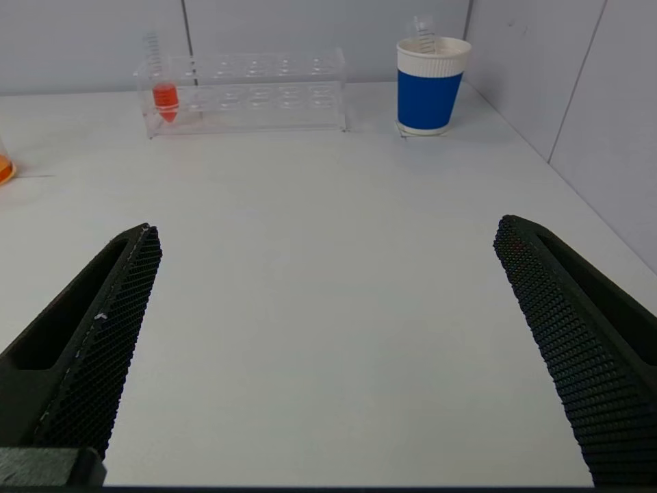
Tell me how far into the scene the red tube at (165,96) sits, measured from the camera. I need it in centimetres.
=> 50.4 cm
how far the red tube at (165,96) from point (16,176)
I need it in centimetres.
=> 18.1 cm
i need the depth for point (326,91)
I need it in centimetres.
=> 58.0 cm
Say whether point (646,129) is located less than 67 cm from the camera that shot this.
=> yes
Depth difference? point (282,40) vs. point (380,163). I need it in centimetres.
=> 17.5 cm
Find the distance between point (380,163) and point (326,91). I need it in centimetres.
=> 17.3 cm
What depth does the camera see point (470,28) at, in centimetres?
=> 64.8 cm
